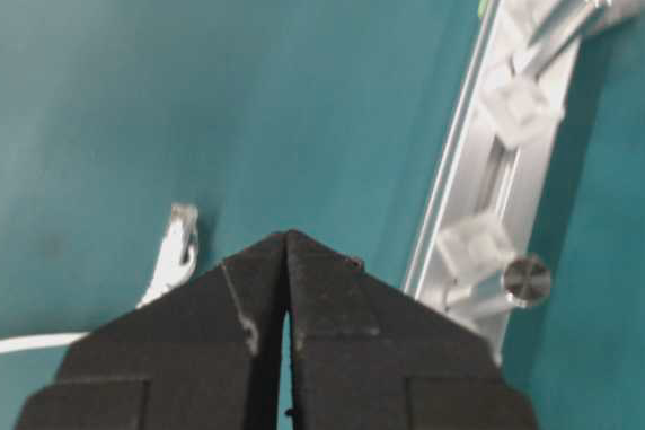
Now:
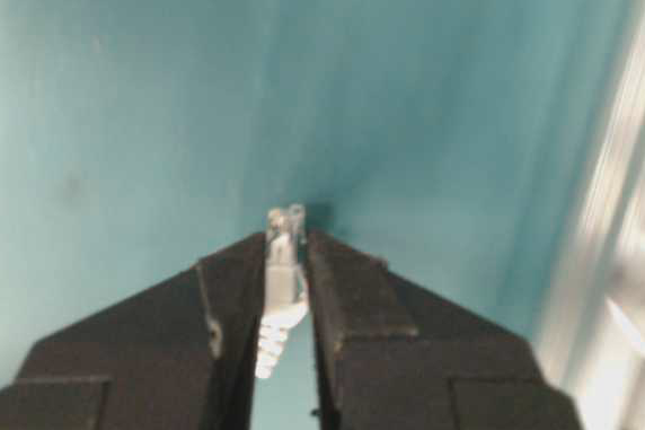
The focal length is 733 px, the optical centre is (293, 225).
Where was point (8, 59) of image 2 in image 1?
[36, 160]
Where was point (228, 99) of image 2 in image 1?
[176, 204]
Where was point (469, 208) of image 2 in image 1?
hidden
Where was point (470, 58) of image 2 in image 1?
[339, 198]
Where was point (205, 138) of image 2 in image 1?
[156, 227]
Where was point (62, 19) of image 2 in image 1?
[78, 141]
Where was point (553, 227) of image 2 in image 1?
hidden
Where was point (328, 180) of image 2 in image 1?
hidden
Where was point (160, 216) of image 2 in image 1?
[114, 276]
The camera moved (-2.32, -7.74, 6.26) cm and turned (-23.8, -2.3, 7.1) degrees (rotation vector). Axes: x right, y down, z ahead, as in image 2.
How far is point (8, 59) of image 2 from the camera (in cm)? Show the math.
Match in image 1: (36, 160)
Lens distortion: small
Corrected for the turn = (36, 160) rotated by (23.8, 2.3, -7.1) degrees = (12, -138)
Disparity in y = -138 − 59 = -197 px
Pixels from centre = -138 − 225 = -363 px
Depth = (focal length × move down − pixels from centre × move ahead) / disparity = (733 × (-7.74) − (-363) × 6.26) / (-197) = (-5673.42 − (-2272.38)) / (-197) = -3401.04 / (-197) = 17.3 cm
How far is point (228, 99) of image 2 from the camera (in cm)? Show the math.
Match in image 1: (176, 204)
Lens distortion: small
Corrected for the turn = (176, 204) rotated by (23.8, 2.3, -7.1) degrees = (174, -107)
Disparity in y = -107 − 99 = -206 px
Pixels from centre = -107 − 225 = -332 px
Depth = (focal length × move down − pixels from centre × move ahead) / disparity = (733 × (-7.74) − (-332) × 6.26) / (-206) = (-5673.42 − (-2078.32)) / (-206) = -3595.1 / (-206) = 17.5 cm
